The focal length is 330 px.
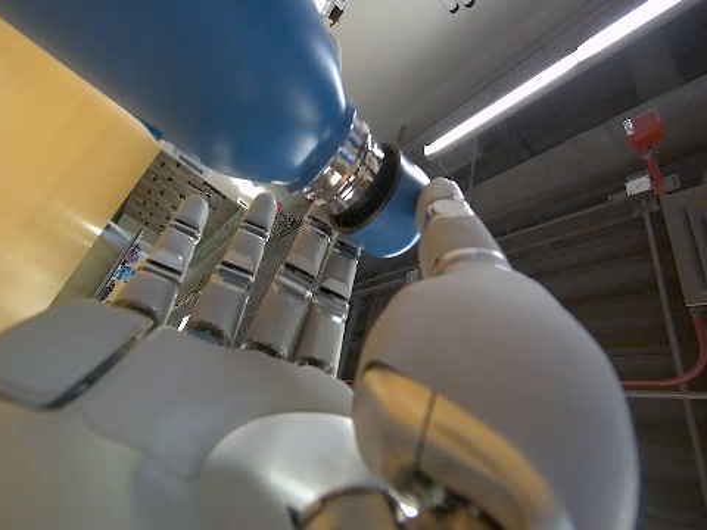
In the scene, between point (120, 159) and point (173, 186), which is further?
point (173, 186)

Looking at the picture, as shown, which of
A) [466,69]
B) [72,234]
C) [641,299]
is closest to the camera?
[72,234]

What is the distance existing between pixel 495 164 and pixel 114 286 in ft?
14.64

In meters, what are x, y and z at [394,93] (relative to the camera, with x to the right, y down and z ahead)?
(0.435, -1.813, 3.874)

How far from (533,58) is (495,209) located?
4.835ft

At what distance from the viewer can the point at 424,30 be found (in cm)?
337.5

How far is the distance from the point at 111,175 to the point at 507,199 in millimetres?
2912

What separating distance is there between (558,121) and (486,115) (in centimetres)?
132.9

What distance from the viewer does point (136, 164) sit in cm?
100.4

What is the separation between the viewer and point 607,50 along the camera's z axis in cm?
249.0

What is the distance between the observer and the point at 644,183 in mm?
2305

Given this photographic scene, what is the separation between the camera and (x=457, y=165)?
4.13m

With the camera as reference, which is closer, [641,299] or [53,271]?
[53,271]

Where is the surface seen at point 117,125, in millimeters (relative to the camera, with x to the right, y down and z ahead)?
(-503, -274, 641)

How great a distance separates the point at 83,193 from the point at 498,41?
12.550 ft

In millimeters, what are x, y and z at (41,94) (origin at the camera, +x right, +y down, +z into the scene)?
(-370, -187, 347)

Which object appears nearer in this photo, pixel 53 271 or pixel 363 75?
pixel 53 271

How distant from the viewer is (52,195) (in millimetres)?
525

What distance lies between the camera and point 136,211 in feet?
17.14

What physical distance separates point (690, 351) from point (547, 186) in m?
1.30

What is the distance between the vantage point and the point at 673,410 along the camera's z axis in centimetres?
221.9

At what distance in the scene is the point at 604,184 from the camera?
271.7 centimetres

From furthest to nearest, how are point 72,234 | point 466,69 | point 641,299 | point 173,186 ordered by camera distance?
point 173,186
point 466,69
point 641,299
point 72,234
